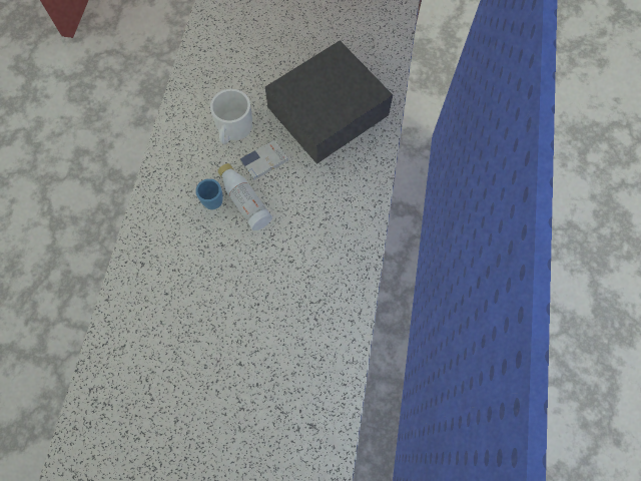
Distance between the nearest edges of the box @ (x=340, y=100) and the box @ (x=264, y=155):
3.8 cm
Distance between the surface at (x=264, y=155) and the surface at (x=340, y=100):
18.9 cm
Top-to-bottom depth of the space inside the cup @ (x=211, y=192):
4.6 cm
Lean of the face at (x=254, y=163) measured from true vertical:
90 degrees
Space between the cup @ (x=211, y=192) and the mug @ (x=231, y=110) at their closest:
8.8 cm
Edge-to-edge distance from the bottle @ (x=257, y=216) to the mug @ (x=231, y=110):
4.6 cm
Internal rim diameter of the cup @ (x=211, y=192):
4.1 cm
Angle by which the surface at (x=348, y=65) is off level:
0 degrees
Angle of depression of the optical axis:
69 degrees
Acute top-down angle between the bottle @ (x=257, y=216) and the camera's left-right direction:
56 degrees
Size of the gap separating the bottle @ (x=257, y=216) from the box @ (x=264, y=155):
1.8 cm
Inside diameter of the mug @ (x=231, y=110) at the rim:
7.1 cm
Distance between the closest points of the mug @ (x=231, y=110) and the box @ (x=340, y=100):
4.1 cm
